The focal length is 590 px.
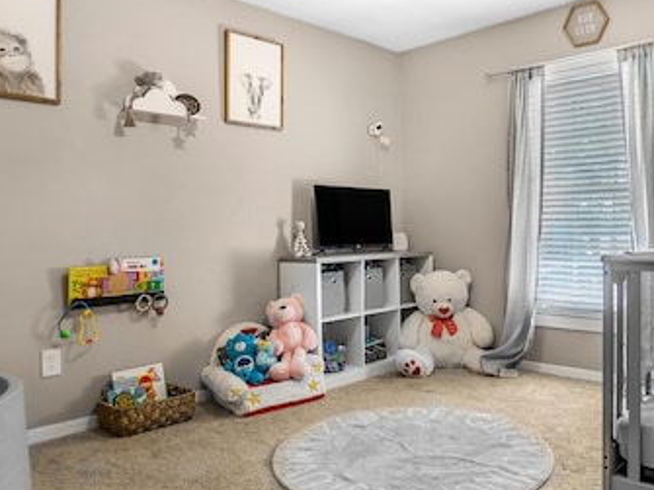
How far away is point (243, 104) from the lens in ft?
11.8

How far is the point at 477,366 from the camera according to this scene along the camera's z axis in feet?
12.2

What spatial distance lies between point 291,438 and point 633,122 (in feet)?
8.00

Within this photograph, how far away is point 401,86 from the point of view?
14.6ft

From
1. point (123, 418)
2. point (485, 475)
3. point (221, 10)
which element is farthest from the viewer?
point (221, 10)

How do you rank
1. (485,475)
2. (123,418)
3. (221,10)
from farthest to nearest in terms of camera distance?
(221,10)
(123,418)
(485,475)

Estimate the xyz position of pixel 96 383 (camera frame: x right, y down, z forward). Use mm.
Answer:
(-1090, 671, 3130)

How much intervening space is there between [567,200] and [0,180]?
9.67 ft

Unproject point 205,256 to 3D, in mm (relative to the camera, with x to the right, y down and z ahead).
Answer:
(-653, 62, 3478)

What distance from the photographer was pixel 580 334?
3.42m

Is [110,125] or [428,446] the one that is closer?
[428,446]

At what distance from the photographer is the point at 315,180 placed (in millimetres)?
3958

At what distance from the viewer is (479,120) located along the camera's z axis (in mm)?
3911

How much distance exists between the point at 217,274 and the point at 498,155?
1942 mm

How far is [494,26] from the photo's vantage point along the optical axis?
12.4ft

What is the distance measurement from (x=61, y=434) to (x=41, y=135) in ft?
4.54

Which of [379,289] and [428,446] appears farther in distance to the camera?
[379,289]

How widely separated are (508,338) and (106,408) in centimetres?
228

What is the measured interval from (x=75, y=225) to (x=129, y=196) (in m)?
0.29

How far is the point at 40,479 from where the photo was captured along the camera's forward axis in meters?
2.48

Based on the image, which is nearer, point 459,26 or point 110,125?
point 110,125

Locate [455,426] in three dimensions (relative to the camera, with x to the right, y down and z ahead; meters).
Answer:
(0.61, 0.85, 2.72)

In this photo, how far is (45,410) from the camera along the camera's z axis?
2.99 meters
